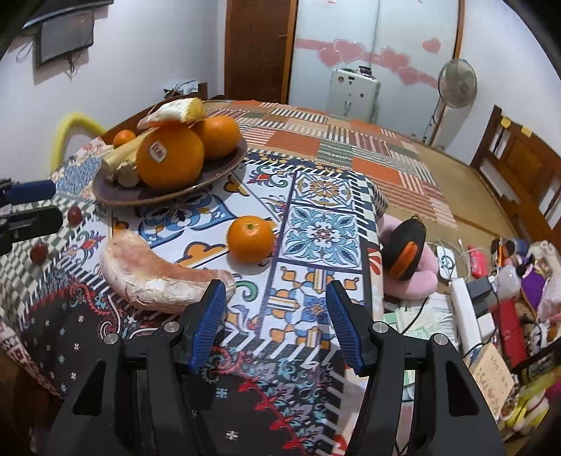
1. What's the depth to the spot at (243,313) in cm? Format: JSON
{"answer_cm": 12.7}
2. Please verify whether the lens is less than 30 cm from the spot at (226,201). Format: JSON
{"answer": true}
3. Estimate how far from the lens the spot at (391,179) is. (in cm) Format: JSON
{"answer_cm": 62.6}
4. What depth does the camera see the spot at (447,303) at in cm? Format: JSON
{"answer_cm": 31.5}
5. what is distance of the spot at (132,276) to the camera
(in cm) Format: JSON
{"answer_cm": 10.7}
6. Estimate the distance from the camera to the spot at (420,102). (in cm) Format: JSON
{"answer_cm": 136.2}
